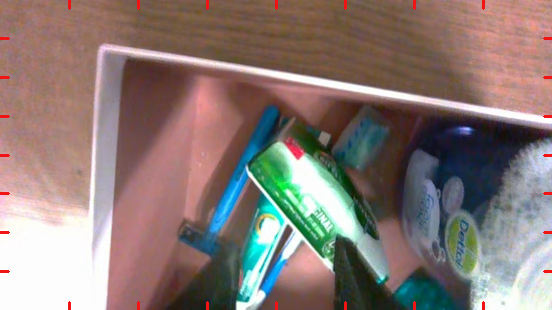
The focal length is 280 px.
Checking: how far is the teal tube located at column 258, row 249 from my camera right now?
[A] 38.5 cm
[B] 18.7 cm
B
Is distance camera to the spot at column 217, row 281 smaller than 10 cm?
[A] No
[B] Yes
B
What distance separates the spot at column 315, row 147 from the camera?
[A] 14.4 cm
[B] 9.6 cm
A
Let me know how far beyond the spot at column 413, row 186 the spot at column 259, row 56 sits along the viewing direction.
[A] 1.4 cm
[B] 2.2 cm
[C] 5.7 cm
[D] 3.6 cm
D
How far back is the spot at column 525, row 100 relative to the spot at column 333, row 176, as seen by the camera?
3.1 cm
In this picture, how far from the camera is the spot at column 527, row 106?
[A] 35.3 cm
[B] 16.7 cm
B
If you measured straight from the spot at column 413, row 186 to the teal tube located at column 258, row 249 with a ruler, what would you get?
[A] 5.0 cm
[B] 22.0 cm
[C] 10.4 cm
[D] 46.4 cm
C
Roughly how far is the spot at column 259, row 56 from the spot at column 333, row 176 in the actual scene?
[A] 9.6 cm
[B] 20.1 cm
A
